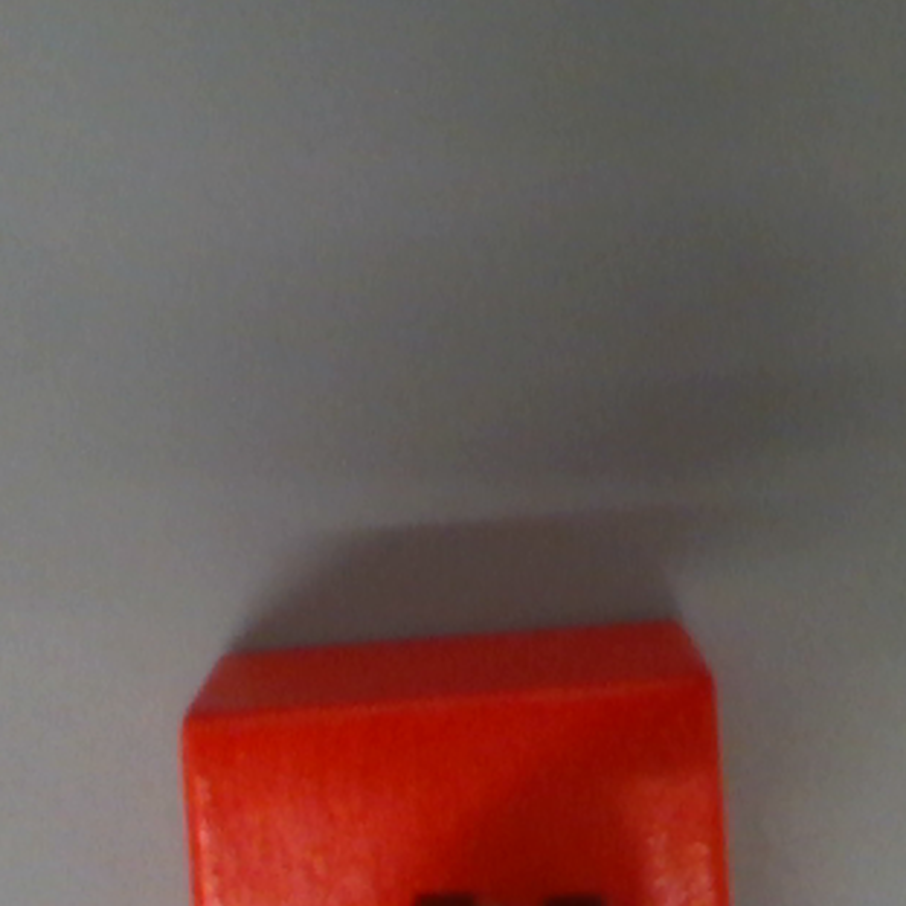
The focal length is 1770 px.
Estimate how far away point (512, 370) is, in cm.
16.6
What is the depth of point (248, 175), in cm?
16.4
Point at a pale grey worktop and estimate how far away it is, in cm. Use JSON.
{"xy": [503, 74], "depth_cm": 16.4}
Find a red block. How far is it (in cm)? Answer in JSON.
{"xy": [457, 814], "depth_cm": 14.9}
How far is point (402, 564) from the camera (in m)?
0.167
